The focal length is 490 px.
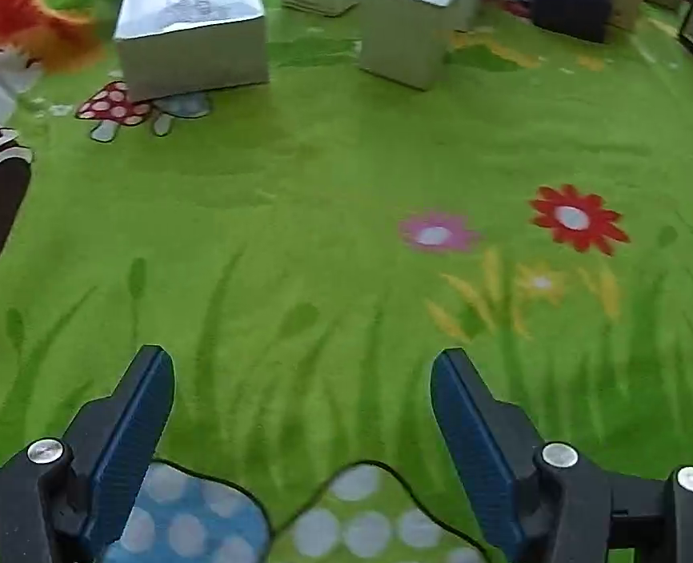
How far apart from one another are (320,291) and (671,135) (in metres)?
0.20

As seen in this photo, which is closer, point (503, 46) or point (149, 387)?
point (149, 387)

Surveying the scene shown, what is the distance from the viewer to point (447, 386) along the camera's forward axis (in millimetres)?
108

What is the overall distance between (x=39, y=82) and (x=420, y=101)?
188 mm

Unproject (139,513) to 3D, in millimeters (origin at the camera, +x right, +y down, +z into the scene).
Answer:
(-53, 63, 113)

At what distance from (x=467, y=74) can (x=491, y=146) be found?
0.167 ft

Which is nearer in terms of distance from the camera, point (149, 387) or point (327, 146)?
point (149, 387)

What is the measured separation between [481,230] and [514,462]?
10.2 centimetres

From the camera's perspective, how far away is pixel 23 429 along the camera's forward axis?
12.0 cm

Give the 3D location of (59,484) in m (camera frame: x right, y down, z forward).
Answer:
(-0.046, 0.035, 0.067)

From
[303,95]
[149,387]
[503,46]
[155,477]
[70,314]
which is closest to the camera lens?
[149,387]

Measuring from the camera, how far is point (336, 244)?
0.16 metres

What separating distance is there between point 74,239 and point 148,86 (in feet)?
0.26

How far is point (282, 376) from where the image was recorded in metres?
0.14

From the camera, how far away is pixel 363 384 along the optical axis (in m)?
0.14

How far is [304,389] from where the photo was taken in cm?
13.5

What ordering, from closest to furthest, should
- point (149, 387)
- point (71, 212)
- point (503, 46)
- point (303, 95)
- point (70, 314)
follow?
point (149, 387)
point (70, 314)
point (71, 212)
point (303, 95)
point (503, 46)

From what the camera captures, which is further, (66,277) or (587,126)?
(587,126)

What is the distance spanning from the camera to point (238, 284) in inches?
5.95

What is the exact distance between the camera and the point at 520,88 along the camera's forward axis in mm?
214

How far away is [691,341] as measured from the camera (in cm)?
14.6

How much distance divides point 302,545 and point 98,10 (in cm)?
27.2

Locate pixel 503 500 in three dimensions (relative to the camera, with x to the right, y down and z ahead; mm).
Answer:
(27, 38, 75)
